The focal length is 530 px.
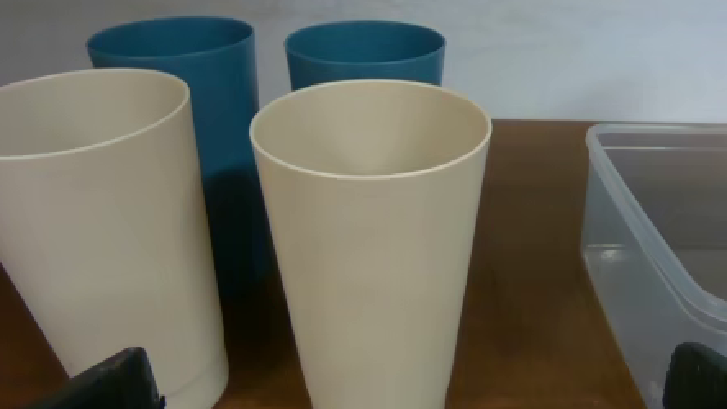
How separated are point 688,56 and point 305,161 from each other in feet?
1.736

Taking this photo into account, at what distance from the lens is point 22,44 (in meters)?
0.633

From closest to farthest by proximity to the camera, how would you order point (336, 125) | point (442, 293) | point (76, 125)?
1. point (442, 293)
2. point (336, 125)
3. point (76, 125)

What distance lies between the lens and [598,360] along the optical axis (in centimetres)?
30.9

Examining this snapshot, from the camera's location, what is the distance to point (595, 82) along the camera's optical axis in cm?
58.7

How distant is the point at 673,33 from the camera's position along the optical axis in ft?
1.796

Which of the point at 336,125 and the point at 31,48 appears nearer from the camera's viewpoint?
the point at 336,125

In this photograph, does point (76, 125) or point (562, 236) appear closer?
point (76, 125)

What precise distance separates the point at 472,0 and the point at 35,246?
480mm

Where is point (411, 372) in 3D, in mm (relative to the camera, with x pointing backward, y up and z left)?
(-227, -71, -21)

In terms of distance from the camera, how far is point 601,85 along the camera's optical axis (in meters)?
0.588

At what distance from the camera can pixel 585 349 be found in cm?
31.7

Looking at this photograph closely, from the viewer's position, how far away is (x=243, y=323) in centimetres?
35.3

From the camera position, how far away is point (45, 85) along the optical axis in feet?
0.825

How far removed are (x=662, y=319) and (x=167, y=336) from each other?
0.810 ft

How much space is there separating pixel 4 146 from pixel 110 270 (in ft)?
0.256

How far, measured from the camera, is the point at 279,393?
12.02 inches

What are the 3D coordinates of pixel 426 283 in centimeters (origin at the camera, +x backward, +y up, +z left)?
(-19.7, -2.9, -2.4)

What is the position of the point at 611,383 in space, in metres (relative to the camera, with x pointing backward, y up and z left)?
(-0.295, -0.103, -0.143)

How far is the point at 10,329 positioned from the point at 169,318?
0.178 meters

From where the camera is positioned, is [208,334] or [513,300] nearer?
[208,334]

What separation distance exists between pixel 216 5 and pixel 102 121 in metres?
0.365

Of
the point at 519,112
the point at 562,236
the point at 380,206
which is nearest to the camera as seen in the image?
the point at 380,206
